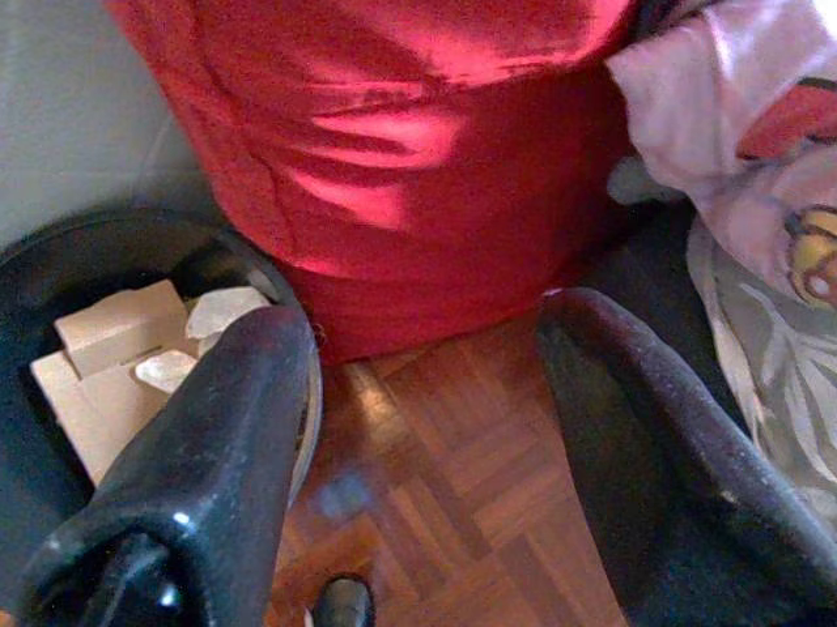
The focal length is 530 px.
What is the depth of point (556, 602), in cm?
64.4
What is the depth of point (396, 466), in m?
0.663
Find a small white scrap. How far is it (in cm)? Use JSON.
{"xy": [164, 371], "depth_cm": 50.5}
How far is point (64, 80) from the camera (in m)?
0.325
